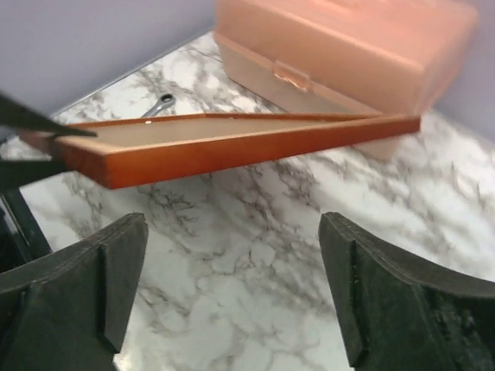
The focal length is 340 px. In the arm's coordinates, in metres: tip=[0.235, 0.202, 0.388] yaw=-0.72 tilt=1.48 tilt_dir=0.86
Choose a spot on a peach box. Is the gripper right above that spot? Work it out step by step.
Peach box: pixel (326, 40)
Where the gripper would land: (261, 348)
Gap right in the picture ≈ 0.116 m
Gap up in the picture ≈ 0.390 m
Picture right, in the arm's axes = (cos(yaw), sin(yaw)) = (cos(-0.72), sin(-0.72)) = (0.752, -0.659)
Picture up, in the arm's axes = (-sin(yaw), cos(yaw)) = (0.659, 0.752)
Move = gap right × picture right + gap up × picture up = 0.116 × (0.752, -0.659) + 0.390 × (0.659, 0.752) = (0.344, 0.217) m
New position = tip + move = (0.235, 0.202) + (0.344, 0.217) = (0.579, 0.419) m
Distance to move = √(0.344² + 0.217²) = 0.407 m
Lined up (within 0.02 m)? 0.407 ≥ 0.02, so no
